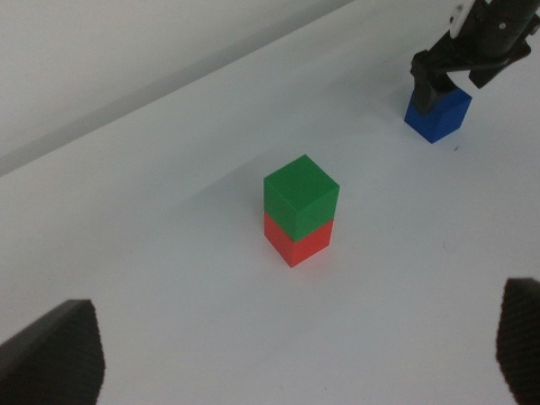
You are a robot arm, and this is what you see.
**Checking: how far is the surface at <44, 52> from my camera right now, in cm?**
57.7

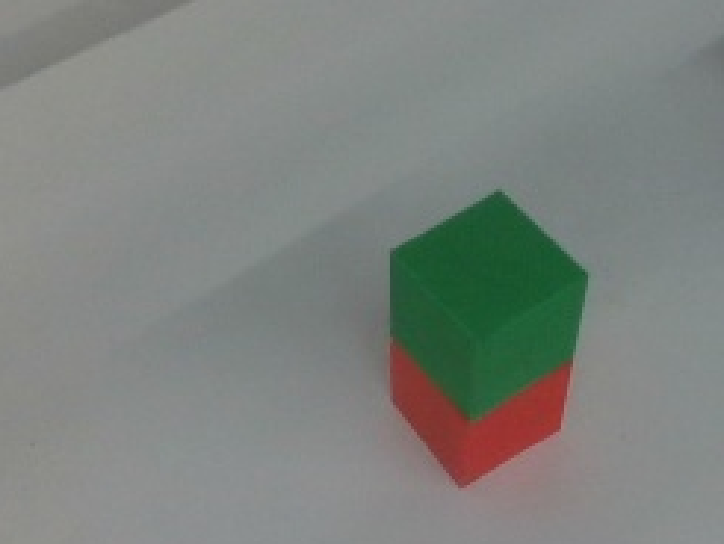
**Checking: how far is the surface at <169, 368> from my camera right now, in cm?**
54.6

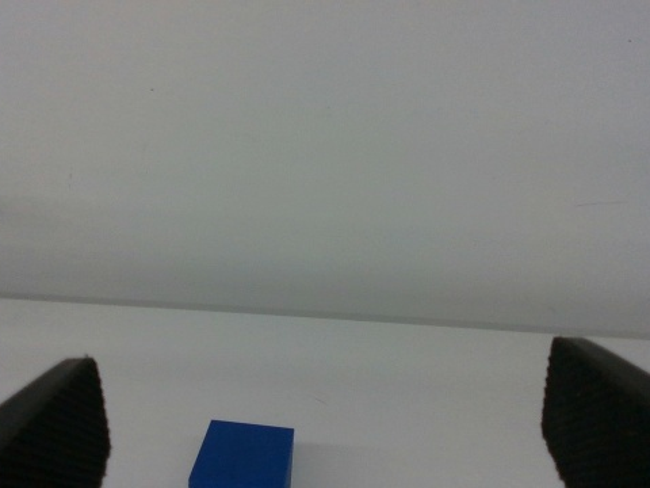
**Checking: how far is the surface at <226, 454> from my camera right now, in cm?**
36.7

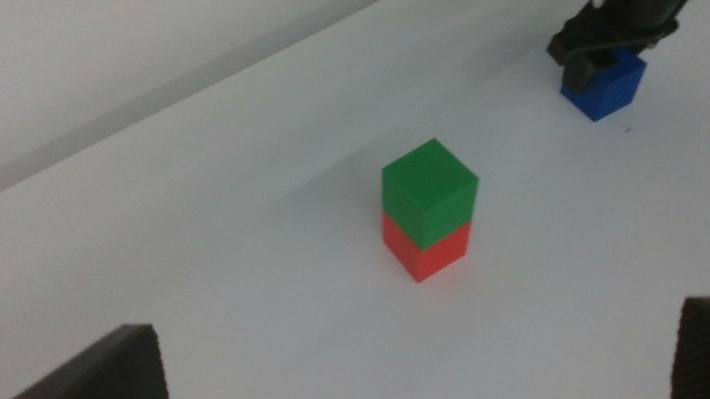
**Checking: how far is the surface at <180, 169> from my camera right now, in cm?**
59.1

